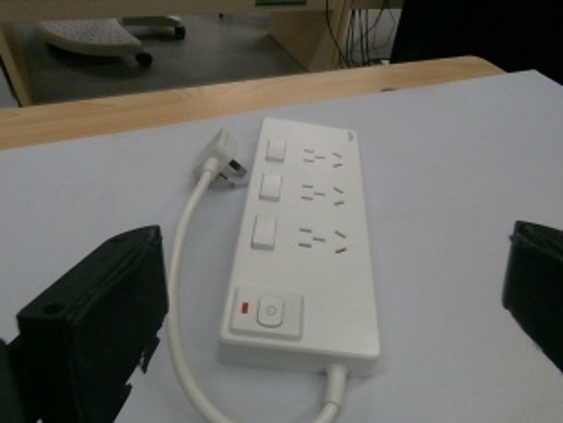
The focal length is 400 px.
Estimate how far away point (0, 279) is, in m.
0.232
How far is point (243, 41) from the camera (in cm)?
205.7
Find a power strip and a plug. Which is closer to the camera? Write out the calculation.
Power strip: at (299, 325), depth ≈ 21.1 cm
Plug: at (217, 155), depth ≈ 29.1 cm
Comparison: 21.1 < 29.1
Closer: power strip
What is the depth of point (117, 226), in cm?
27.3
